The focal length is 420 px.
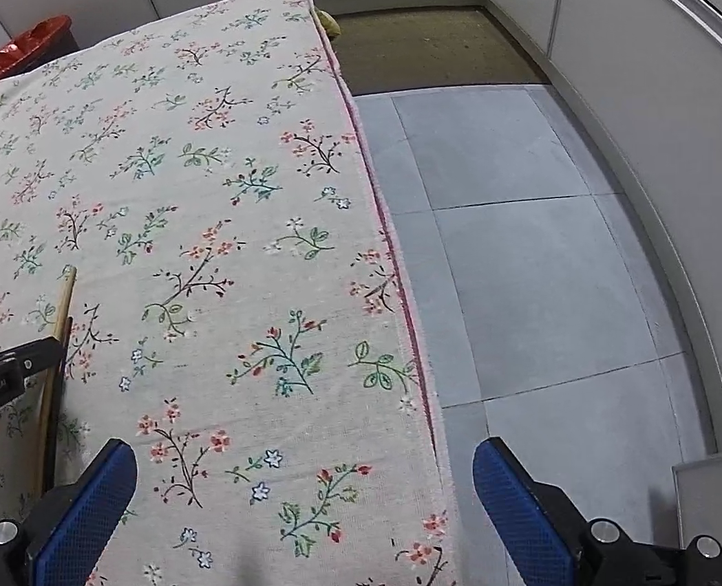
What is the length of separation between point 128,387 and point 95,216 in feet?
0.491

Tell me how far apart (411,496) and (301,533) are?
2.10 inches

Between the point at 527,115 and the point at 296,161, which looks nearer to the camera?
the point at 296,161

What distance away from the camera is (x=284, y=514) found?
176mm

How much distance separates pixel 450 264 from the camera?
594 mm

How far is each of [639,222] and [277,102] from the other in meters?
0.628

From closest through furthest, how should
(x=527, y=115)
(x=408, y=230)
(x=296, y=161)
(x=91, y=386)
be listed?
(x=91, y=386)
(x=296, y=161)
(x=408, y=230)
(x=527, y=115)

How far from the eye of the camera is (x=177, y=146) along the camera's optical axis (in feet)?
0.986

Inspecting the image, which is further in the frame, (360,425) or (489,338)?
(489,338)

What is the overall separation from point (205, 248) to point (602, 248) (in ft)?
1.940

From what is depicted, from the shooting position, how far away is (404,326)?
0.217m

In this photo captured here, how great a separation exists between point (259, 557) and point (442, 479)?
0.094 metres

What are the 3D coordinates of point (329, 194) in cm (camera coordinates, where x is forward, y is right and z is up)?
(26.2, -1.9, 6.2)

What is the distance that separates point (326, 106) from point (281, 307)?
170mm

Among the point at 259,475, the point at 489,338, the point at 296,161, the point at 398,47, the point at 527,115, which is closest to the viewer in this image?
the point at 259,475

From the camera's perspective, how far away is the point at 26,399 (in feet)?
0.693

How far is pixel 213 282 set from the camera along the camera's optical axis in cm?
23.9

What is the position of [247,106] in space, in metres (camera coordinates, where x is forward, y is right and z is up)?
(0.313, -0.088, 0.154)

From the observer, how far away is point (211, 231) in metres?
0.260

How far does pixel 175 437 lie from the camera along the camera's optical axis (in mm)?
197

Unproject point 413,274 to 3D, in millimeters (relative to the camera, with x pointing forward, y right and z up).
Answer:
(591, 74, 27)

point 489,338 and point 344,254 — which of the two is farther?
point 489,338

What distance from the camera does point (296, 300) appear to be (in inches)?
8.98
